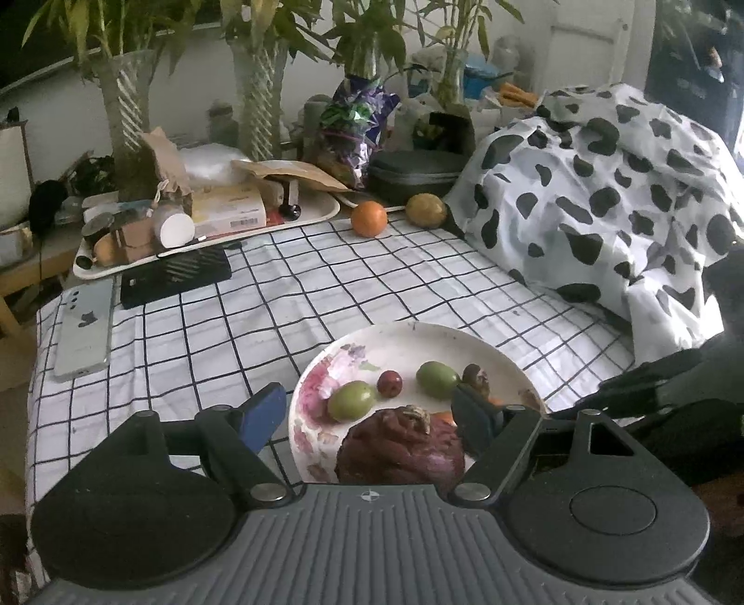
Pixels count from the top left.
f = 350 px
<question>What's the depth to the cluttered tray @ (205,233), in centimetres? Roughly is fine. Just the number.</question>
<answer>44</answer>
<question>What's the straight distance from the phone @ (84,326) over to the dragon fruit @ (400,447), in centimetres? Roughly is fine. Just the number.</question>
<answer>37</answer>
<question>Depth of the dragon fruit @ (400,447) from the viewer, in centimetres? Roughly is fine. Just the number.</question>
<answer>17</answer>
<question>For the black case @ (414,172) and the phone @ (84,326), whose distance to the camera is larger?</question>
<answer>black case</answer>
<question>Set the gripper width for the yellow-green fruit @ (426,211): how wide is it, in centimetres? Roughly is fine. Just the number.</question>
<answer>7</answer>
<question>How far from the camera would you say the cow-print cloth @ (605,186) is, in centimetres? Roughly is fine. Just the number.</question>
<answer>50</answer>
